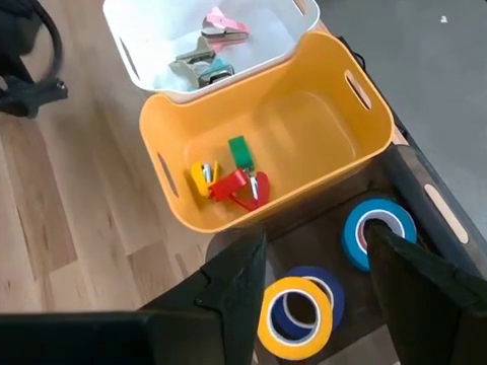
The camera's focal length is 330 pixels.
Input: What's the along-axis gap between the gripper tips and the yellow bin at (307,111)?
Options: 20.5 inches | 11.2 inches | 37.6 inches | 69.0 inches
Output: 11.2 inches
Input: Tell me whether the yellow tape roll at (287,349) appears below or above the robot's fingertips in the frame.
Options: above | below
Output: below
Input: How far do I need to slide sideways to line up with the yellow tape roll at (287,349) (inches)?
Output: 0.5 inches left
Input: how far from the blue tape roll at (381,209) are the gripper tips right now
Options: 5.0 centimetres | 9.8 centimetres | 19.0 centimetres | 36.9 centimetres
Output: 19.0 centimetres
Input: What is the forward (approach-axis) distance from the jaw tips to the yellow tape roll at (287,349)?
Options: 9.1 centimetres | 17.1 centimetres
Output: 9.1 centimetres
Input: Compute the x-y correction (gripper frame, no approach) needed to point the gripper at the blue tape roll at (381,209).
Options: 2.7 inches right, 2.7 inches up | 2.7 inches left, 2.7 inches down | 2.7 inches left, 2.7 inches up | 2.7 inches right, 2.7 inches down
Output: 2.7 inches right, 2.7 inches down
